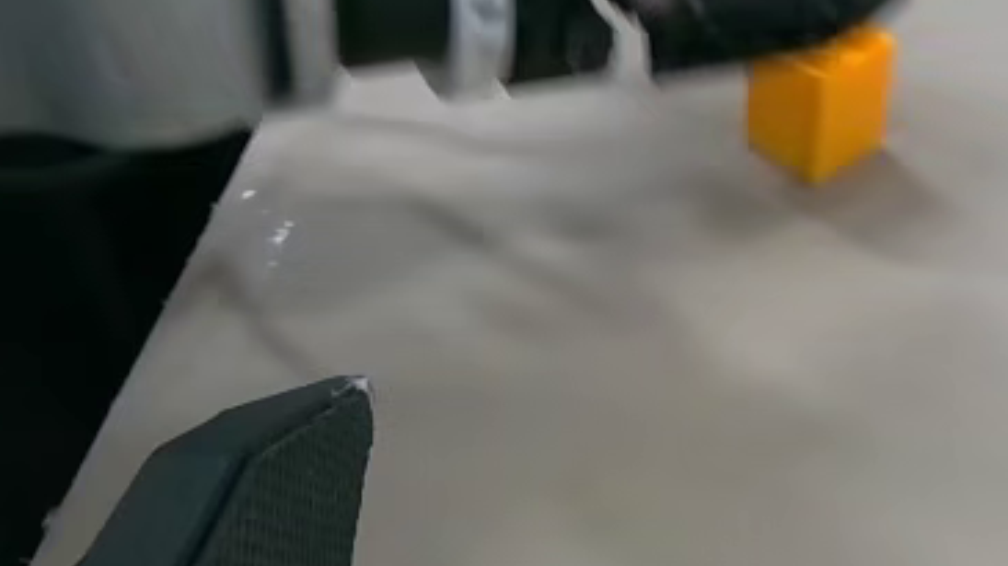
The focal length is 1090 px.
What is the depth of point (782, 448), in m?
0.25
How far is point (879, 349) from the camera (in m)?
0.28
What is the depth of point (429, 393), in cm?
27.2
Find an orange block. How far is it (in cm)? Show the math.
Pixel: (816, 103)
Opposite edges: (750, 135), (891, 88)
Span in the image = √((891 − 750)² + (135 − 88)²) = 149 px
Physical span ≈ 4.3 cm
Distance from the camera = focal length × physical span ÷ span in the image = 1090 × 4.3 ÷ 149 = 31.5 cm
